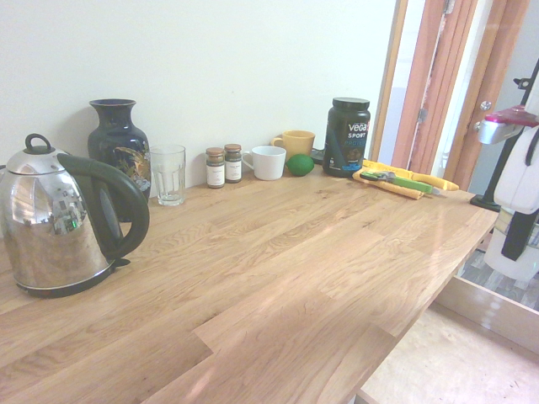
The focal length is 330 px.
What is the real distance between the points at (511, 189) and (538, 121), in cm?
9.4
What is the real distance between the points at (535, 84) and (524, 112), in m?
0.03
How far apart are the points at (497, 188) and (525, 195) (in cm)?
2.3
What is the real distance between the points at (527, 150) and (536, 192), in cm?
4.0
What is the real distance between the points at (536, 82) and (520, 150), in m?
0.09
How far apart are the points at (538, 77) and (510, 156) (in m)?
0.10
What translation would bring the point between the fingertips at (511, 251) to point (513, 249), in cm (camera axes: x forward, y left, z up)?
-1.0, 0.5, 0.4
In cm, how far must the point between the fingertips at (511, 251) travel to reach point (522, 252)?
1.5
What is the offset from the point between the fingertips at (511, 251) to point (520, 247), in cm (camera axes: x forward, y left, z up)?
-1.8, 0.3, 0.8
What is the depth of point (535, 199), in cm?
30.2
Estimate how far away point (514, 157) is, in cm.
30.8
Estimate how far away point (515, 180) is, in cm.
30.9
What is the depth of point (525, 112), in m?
0.35
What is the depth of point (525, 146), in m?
0.30
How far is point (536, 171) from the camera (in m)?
0.30
